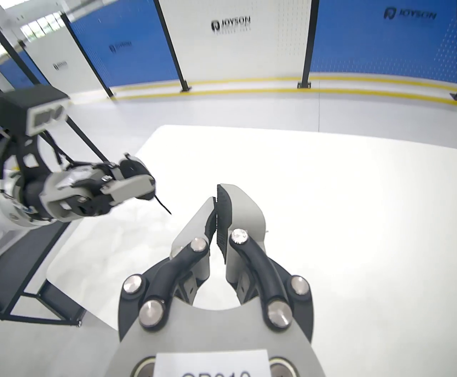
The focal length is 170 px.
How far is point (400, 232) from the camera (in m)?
0.300
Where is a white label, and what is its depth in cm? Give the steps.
Position in the image: (252, 363)
Endpoints: (155, 363), (269, 363)
Size in pixels = 269 - 155 = 114 px
Actual size ~ 3.3 cm
Distance = focal length * actual size / size in pixels = 170 * 3.3 / 114 = 4.9 cm
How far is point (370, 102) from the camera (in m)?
1.534
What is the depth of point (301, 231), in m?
0.336
